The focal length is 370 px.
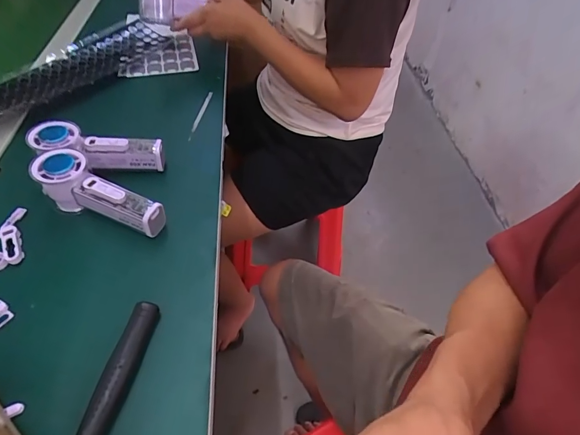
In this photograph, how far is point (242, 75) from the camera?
0.821m

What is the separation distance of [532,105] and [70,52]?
1.296 metres

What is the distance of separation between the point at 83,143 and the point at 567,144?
1295mm

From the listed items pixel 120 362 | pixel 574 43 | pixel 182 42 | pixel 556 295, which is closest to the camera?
pixel 556 295

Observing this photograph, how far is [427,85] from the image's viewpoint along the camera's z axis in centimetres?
189.2

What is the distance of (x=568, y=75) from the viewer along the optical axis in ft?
3.665

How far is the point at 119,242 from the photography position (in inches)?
16.58

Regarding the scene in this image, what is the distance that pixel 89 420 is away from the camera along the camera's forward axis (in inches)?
11.50

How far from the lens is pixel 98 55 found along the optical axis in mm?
669

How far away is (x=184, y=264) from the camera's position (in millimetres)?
411

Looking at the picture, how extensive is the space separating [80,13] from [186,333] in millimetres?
690

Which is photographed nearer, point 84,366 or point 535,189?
point 84,366

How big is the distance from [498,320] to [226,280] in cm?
72.8

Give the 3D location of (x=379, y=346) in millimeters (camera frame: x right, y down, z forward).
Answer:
(120, 174, 500)

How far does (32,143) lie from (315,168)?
472mm

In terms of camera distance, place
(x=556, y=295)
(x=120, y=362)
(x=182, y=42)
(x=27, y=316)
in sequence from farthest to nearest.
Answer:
(x=182, y=42)
(x=27, y=316)
(x=120, y=362)
(x=556, y=295)

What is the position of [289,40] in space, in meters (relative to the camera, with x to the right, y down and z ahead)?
(-0.001, -0.301, 0.632)

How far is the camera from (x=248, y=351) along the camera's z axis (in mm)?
1054

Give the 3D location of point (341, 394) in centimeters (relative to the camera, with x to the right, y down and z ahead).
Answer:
(7.1, 24.4, 51.5)

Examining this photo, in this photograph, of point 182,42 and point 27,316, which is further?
point 182,42

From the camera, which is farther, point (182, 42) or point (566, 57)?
point (566, 57)

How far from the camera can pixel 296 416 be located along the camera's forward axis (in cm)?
96.7
